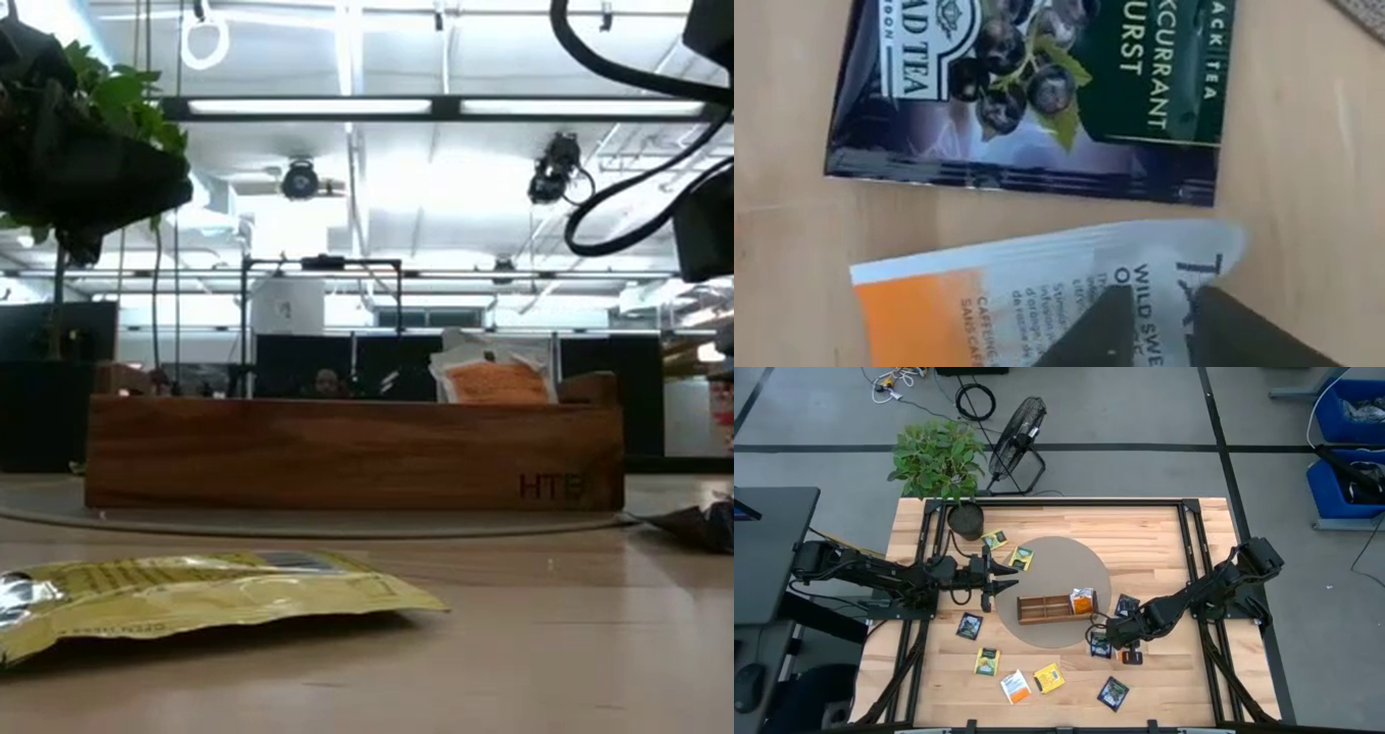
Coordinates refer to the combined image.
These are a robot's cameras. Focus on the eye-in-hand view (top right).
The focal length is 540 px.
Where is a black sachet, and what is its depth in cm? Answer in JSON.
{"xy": [1038, 40], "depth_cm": 10.0}
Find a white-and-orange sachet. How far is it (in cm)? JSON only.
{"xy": [1005, 337], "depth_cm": 11.2}
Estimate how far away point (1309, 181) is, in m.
0.106
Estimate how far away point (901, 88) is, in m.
0.100
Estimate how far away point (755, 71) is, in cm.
10.8
